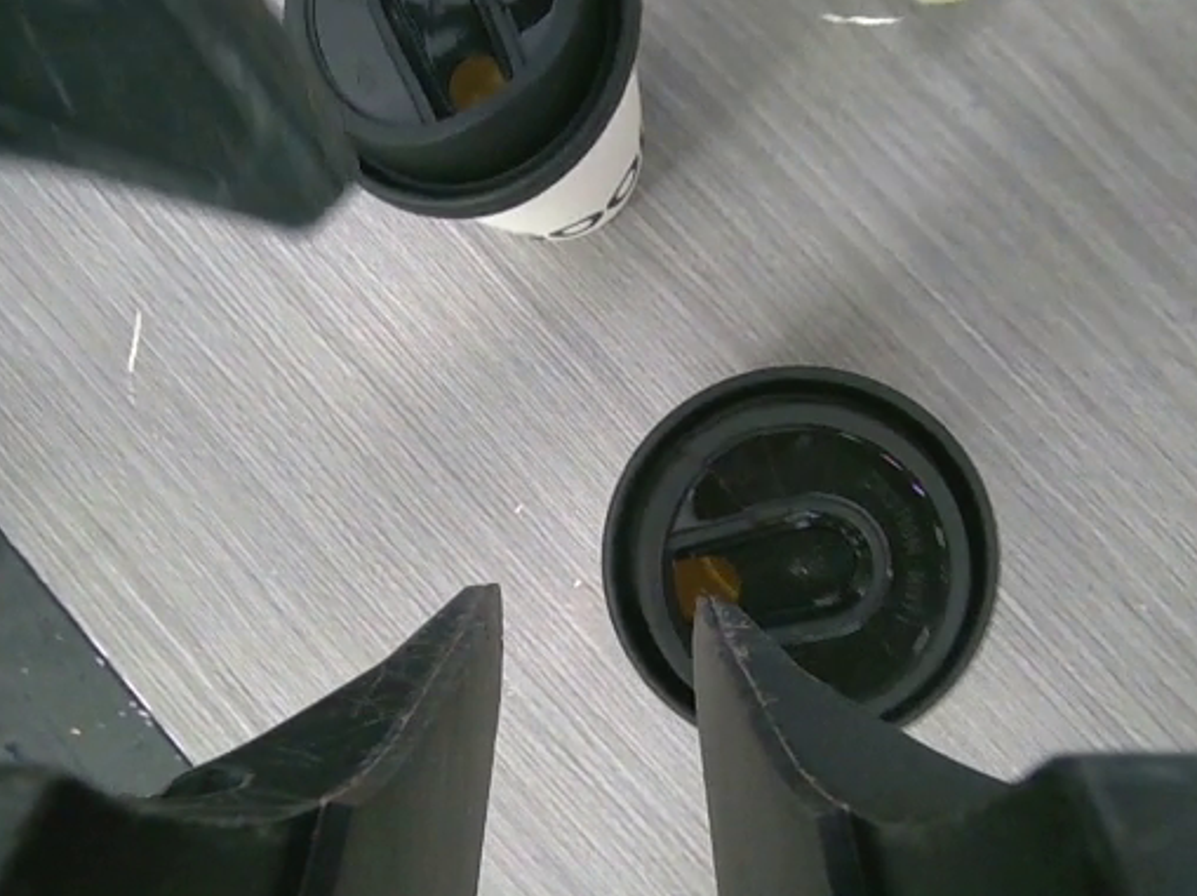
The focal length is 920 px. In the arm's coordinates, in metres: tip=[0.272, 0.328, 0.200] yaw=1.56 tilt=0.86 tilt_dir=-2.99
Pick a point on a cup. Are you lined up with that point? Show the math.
Cup: at (473, 62)
Spot straight below the gripper: (641, 583)
Gap right in the image ≈ -0.040 m
Gap up in the image ≈ 0.117 m
Image right, in the arm's axes = (cos(yaw), sin(yaw)) = (cos(1.56), sin(1.56)) = (0.011, 1.000)
Image up, in the arm's axes = (-sin(yaw), cos(yaw)) = (-1.000, 0.011)
Move = gap right · image right + gap up · image up = -0.040 · (0.011, 1.000) + 0.117 · (-1.000, 0.011) = (-0.117, -0.039) m
New position = tip + move = (0.272, 0.328) + (-0.117, -0.039) = (0.155, 0.289) m
Length of the move = √((-0.117)² + (-0.039)²) = 0.123 m
Lined up (within 0.02 m)? 0.123 ≥ 0.02, so no
